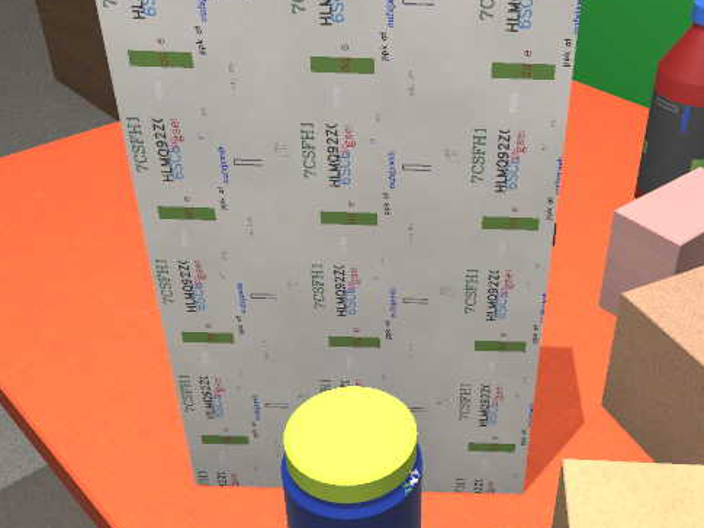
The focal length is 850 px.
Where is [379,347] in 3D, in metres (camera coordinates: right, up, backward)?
(0.014, -0.041, -0.417)

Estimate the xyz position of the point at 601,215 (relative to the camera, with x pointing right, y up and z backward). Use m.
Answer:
(0.214, 0.042, -0.705)

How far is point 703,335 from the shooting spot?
436 mm

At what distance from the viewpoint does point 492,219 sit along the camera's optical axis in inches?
14.47

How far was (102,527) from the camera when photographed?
0.493m

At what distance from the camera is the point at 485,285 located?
0.388 metres

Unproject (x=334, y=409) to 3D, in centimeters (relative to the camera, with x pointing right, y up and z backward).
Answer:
(-0.7, -6.5, -38.0)

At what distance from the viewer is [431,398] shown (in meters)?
0.433

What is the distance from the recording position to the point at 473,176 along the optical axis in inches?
14.02

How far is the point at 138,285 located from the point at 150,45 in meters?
0.334

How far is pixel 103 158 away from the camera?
812 millimetres

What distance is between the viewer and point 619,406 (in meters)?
0.503

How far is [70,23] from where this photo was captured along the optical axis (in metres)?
2.548
